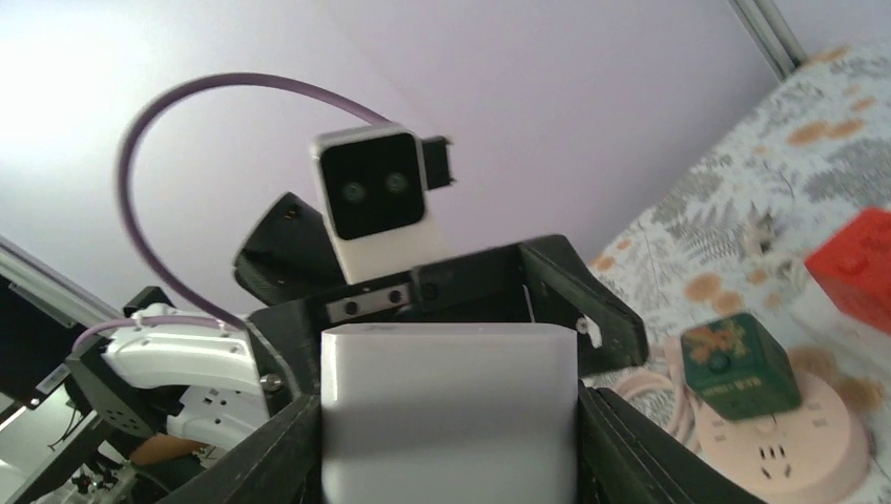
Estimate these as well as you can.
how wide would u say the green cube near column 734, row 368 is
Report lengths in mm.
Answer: 76 millimeters
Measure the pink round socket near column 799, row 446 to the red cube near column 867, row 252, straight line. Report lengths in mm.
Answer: 140 millimeters
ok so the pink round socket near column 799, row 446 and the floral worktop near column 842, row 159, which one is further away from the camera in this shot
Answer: the floral worktop
